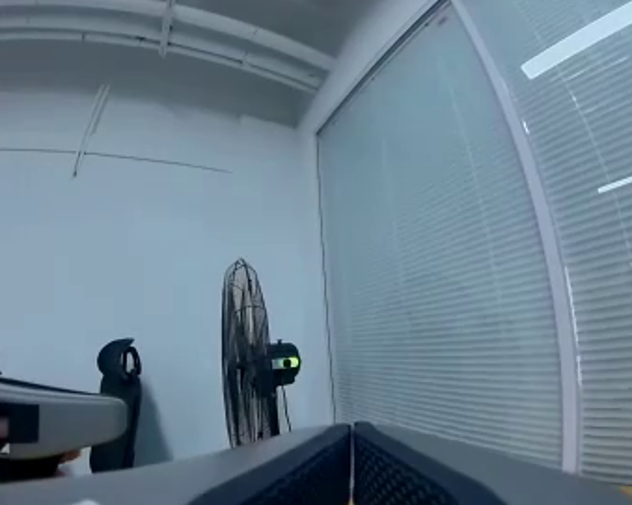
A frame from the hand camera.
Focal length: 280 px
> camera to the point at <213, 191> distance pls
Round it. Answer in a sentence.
Measured from the camera, the point at <213, 191> is 1.7m away.
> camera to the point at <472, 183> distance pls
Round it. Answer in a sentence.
Measured from the camera, the point at <472, 183> is 0.8m away.
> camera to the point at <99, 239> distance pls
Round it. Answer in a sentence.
Measured from the camera, the point at <99, 239> is 1.3m away.
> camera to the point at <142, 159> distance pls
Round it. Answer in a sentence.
Measured from the camera, the point at <142, 159> is 1.6m away.
